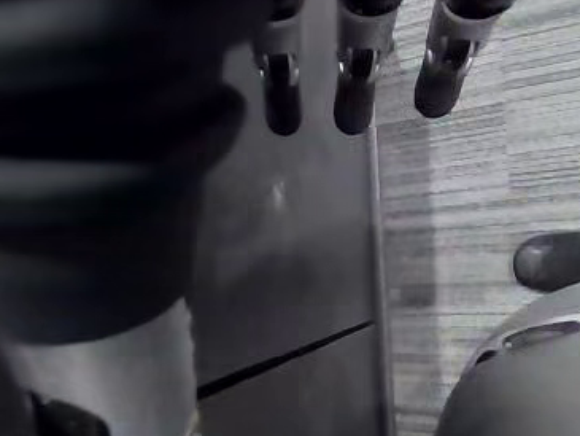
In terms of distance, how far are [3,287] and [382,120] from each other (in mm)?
632

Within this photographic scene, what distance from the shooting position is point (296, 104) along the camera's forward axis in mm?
162

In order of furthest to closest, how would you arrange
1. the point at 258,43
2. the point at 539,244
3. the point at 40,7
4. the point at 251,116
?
the point at 539,244 > the point at 251,116 > the point at 258,43 > the point at 40,7

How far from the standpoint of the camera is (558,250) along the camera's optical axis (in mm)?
523

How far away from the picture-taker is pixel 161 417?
0.071m

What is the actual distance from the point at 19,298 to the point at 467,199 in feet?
1.946

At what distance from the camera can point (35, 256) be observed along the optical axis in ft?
0.170

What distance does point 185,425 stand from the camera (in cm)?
7.6

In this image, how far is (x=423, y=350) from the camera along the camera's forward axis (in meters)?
0.595

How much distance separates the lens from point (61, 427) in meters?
0.068

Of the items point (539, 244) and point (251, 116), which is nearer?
point (251, 116)

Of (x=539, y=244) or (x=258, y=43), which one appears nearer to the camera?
(x=258, y=43)

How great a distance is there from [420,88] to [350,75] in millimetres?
24

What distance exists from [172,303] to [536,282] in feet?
1.834

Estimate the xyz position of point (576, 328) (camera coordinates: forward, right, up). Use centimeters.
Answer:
(14.8, 8.8, -3.4)

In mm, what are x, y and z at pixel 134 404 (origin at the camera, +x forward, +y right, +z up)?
(67, -22, -27)

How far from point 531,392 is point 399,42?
0.600 metres

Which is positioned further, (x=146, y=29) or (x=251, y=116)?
(x=251, y=116)

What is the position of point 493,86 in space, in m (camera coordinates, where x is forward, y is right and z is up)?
(0.594, 0.245, 0.158)

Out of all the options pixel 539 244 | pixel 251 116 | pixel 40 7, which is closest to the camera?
pixel 40 7

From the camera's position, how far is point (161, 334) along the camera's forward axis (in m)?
0.065

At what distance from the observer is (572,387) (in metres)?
0.121
